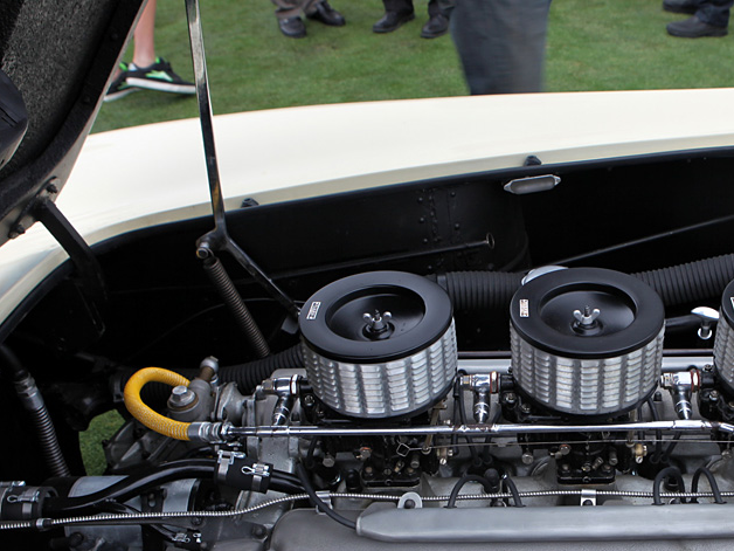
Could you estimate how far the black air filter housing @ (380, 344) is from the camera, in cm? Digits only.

100.6

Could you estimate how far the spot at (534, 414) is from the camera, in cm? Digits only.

106.6

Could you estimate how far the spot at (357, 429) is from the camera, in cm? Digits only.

104.9

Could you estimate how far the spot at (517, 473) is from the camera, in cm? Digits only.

114.5

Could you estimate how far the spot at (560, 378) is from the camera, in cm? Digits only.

100.8

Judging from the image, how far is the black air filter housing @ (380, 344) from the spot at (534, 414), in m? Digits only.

0.167

